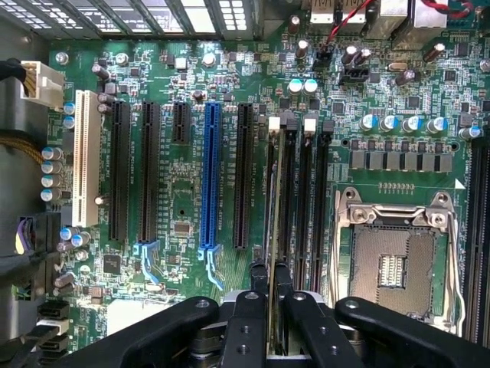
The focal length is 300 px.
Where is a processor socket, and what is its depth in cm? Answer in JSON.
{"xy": [394, 261], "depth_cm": 18.7}
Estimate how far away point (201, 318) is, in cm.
9.7
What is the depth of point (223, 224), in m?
0.20
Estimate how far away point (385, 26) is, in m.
0.17
